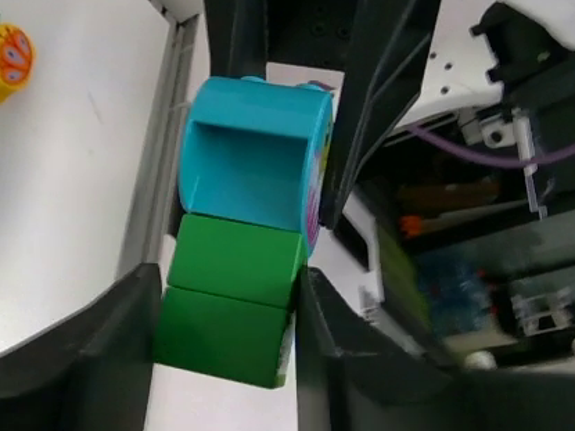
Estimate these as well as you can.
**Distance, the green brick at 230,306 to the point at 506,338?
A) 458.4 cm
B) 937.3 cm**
A) 458.4 cm

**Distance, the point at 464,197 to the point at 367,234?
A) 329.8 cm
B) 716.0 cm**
A) 329.8 cm

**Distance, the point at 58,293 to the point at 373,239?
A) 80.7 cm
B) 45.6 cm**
A) 80.7 cm

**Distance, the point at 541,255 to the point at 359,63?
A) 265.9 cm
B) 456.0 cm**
B) 456.0 cm

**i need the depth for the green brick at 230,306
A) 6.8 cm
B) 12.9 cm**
B) 12.9 cm

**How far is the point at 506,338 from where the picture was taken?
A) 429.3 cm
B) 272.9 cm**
A) 429.3 cm

